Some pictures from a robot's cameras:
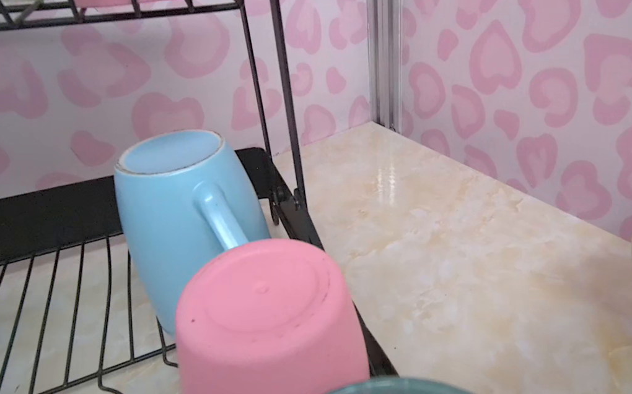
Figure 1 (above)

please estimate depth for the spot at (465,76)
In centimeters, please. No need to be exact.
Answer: Around 52 centimeters
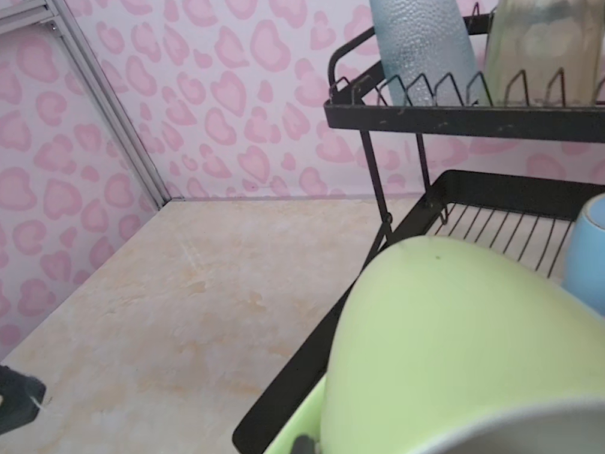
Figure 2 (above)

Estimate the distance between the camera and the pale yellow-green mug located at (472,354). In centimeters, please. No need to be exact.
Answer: Around 7 centimeters
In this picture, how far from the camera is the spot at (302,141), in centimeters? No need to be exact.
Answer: Around 71 centimeters
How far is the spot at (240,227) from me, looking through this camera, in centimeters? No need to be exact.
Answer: Around 73 centimeters
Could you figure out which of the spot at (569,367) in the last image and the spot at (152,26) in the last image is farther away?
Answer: The spot at (152,26) in the last image
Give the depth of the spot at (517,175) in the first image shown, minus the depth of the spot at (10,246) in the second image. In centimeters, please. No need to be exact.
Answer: -24 centimeters
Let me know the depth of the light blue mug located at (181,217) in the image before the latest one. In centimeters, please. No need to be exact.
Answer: Around 23 centimeters
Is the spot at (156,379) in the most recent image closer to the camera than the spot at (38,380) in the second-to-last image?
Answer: No
